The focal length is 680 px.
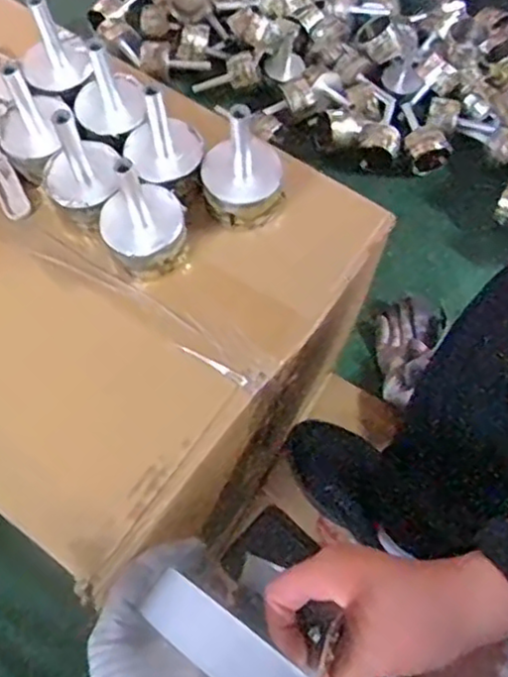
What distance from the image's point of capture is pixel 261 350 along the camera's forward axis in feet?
1.625

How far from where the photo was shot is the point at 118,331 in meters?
0.512

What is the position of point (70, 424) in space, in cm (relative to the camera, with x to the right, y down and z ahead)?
(-12.9, 6.1, 48.3)

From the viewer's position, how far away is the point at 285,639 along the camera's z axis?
0.396m

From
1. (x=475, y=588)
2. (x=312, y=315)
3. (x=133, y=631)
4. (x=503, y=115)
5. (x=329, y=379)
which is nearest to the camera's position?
(x=475, y=588)

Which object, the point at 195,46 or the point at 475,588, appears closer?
the point at 475,588

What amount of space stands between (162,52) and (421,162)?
0.434 meters

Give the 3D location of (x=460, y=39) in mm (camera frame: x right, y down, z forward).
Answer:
(328, -475, 1053)

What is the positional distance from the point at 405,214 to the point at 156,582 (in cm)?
73.7

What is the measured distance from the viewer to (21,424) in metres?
0.480

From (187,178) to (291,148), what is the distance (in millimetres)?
522

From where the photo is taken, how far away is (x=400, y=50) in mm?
1042

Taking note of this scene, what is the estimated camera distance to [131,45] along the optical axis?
1069 mm

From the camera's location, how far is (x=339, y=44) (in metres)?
1.080

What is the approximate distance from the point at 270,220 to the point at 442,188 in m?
0.530

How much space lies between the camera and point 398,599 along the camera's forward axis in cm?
36.1

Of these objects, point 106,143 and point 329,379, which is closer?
point 106,143

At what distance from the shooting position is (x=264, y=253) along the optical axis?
21.18 inches

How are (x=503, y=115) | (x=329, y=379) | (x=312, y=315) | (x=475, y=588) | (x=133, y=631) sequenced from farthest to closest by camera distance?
1. (x=503, y=115)
2. (x=329, y=379)
3. (x=312, y=315)
4. (x=133, y=631)
5. (x=475, y=588)

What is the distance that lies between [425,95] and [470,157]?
133mm

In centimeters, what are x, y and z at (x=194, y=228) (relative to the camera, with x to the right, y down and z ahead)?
(-4.7, -8.8, 54.0)

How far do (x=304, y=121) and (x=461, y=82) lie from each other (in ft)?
0.849

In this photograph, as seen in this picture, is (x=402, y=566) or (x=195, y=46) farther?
(x=195, y=46)
